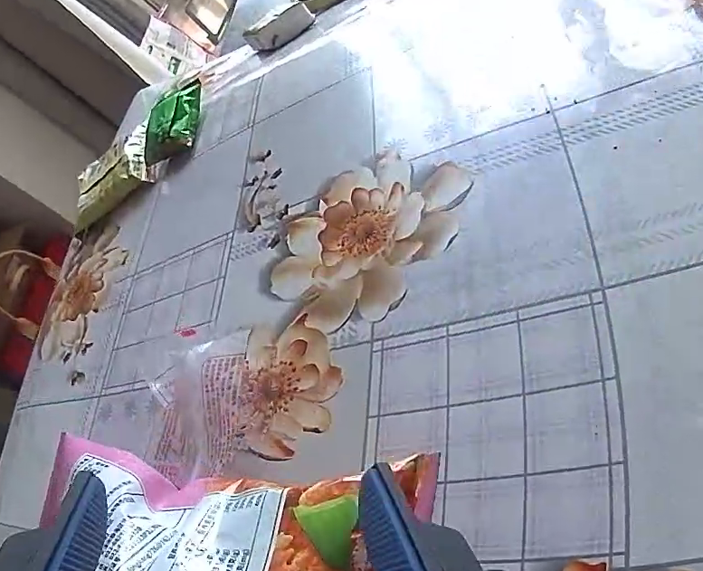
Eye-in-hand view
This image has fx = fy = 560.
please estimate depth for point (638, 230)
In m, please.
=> The camera is 0.212 metres from point (638, 230).
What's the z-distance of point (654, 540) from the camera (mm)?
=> Roughly 152 millimetres from the viewpoint.
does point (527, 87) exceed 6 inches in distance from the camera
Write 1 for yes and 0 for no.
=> 1
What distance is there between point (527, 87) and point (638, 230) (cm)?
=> Roughly 11.3 centimetres in a straight line.
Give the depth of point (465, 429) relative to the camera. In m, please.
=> I'd say 0.211 metres.
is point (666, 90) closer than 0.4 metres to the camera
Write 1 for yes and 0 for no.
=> 1
